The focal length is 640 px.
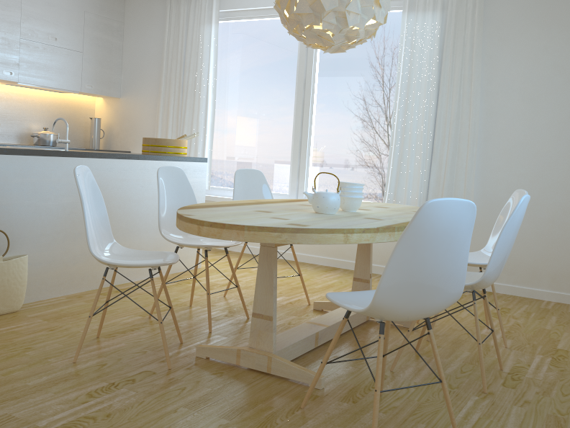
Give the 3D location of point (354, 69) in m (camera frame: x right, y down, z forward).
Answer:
(0.65, -1.35, 5.94)

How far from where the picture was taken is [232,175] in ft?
21.8

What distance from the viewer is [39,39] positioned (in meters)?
6.13

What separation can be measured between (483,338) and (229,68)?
3.95 meters

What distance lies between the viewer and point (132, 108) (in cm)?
712

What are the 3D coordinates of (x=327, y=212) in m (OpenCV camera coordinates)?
(0.21, -0.01, 3.24)

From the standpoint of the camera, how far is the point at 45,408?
2.40m

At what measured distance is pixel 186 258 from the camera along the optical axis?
530cm

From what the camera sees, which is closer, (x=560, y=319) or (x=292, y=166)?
(x=560, y=319)

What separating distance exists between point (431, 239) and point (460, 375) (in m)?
1.25

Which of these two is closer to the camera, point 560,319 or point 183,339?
point 183,339

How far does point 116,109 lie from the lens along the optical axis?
724 cm

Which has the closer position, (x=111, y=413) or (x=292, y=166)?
(x=111, y=413)

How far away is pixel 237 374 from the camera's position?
293cm

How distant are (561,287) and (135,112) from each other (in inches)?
184

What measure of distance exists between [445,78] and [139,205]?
274 cm

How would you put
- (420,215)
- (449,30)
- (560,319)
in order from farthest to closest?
1. (449,30)
2. (560,319)
3. (420,215)

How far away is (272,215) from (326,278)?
8.39 ft

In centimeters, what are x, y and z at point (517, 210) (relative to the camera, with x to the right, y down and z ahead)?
(104, -2, 291)

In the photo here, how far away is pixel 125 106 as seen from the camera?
7168mm

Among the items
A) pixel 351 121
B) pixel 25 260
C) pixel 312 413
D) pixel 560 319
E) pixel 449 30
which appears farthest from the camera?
pixel 351 121

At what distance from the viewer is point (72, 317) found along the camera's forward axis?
12.0 ft

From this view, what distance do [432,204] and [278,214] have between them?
105cm
